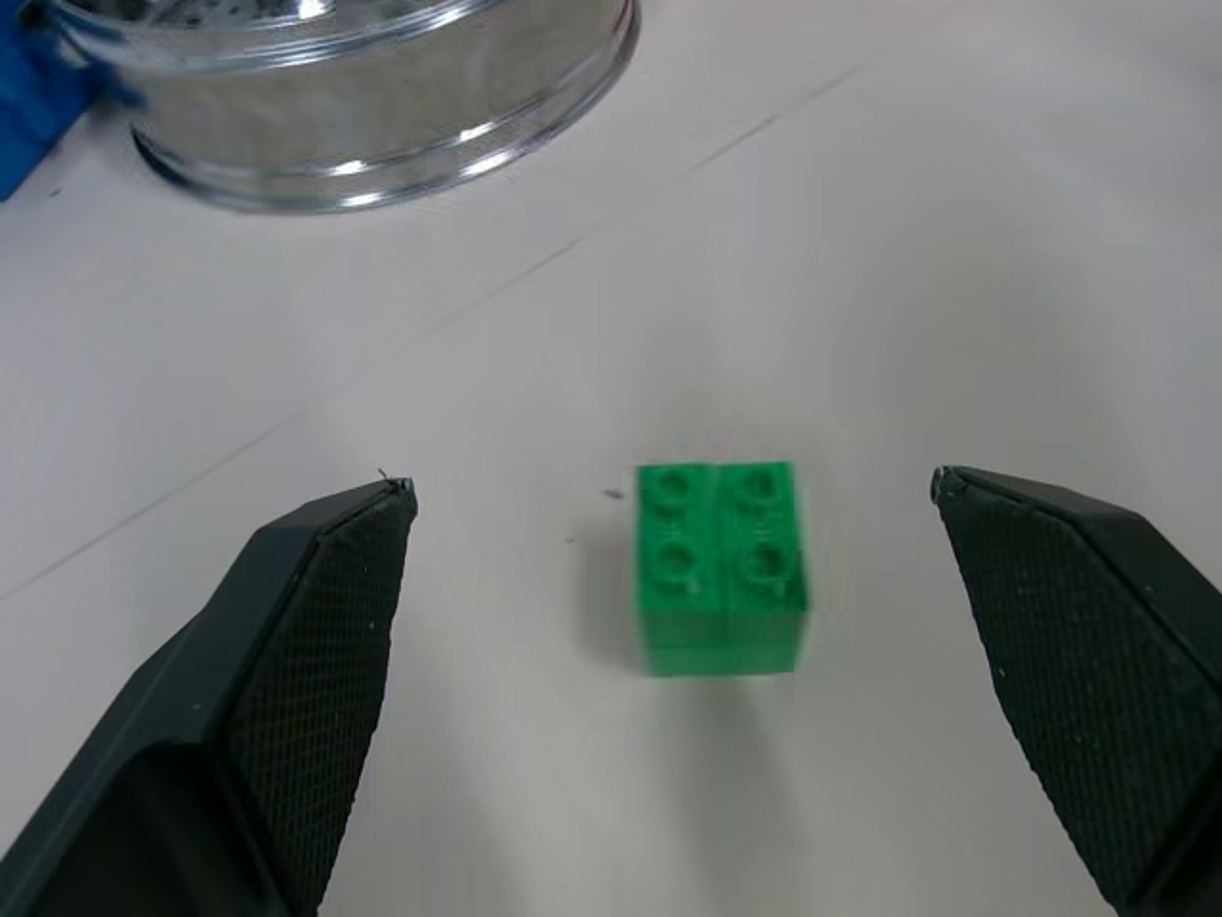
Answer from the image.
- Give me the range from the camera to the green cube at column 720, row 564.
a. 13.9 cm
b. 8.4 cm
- a
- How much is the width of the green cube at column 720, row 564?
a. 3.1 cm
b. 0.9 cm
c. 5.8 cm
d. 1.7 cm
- a
